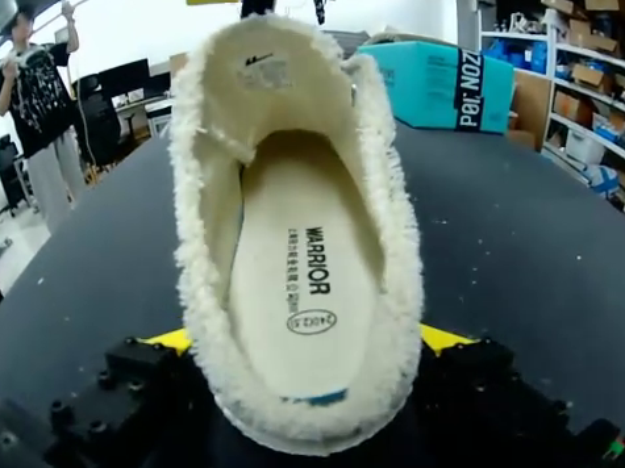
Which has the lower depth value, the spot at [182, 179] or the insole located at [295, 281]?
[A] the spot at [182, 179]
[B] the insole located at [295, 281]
A
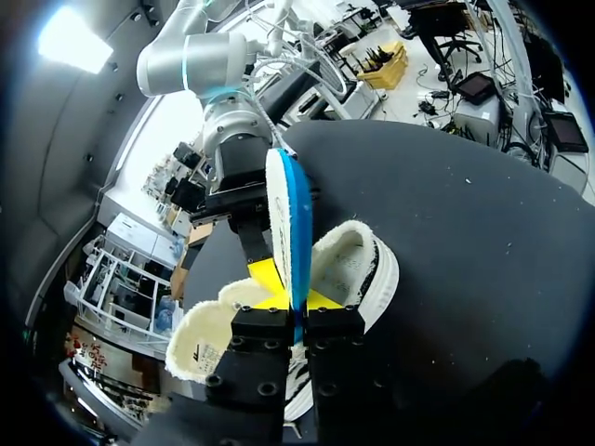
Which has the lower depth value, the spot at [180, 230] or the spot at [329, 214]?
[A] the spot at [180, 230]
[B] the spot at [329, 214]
B
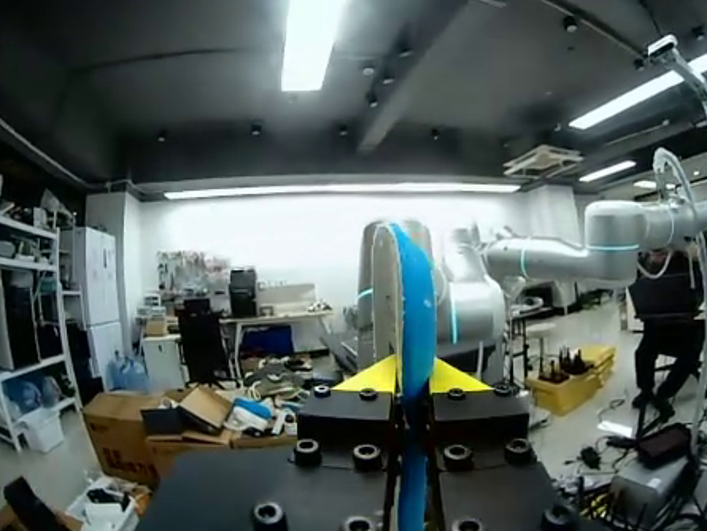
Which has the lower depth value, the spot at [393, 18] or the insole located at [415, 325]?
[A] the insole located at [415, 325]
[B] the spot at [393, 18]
A
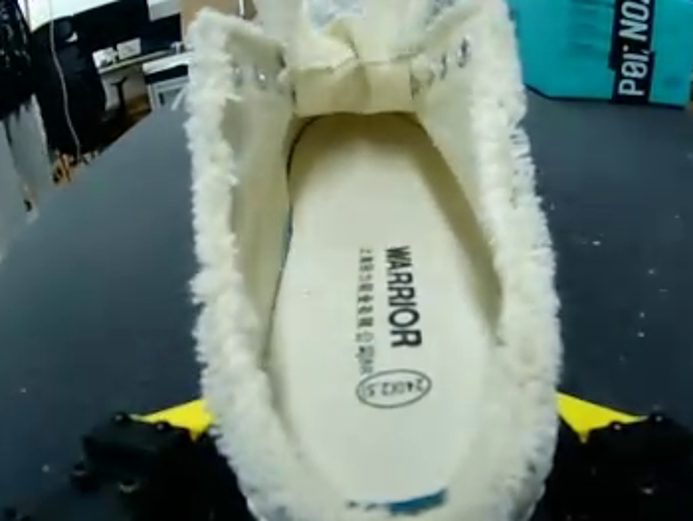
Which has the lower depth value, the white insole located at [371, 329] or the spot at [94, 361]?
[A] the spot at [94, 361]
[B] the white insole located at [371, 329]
B
